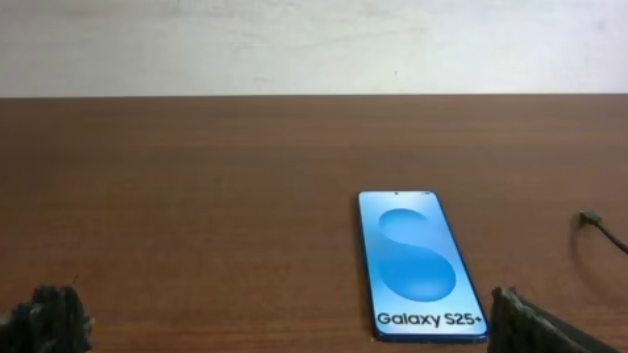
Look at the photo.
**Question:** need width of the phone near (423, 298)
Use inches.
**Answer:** 2.9

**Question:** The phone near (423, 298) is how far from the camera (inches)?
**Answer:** 11.8

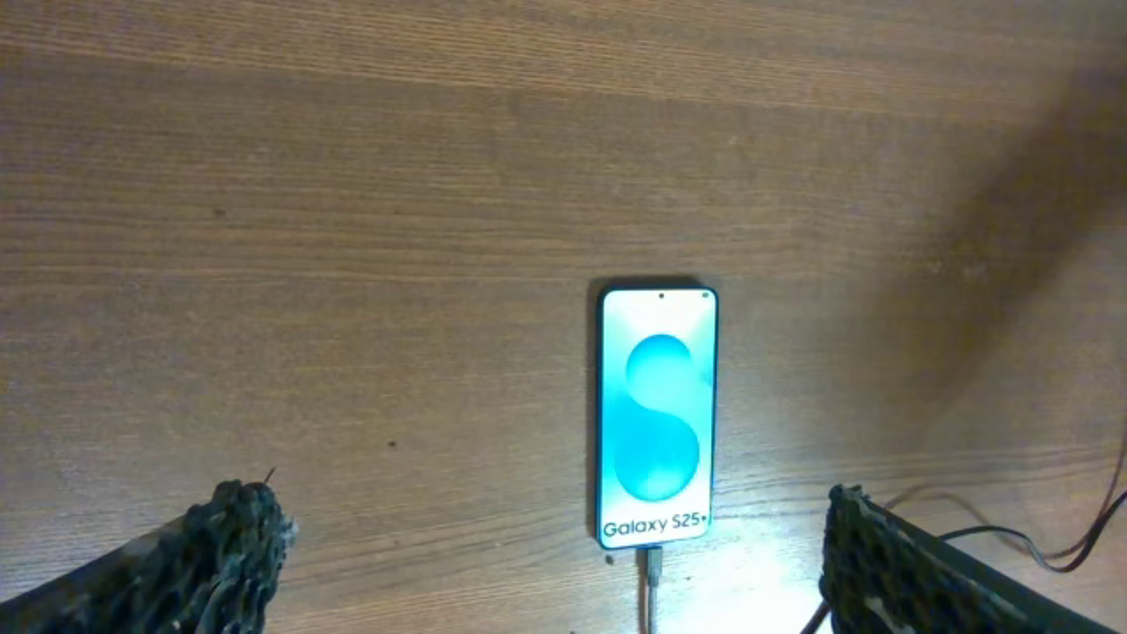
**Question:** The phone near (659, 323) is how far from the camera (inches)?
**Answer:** 13.3

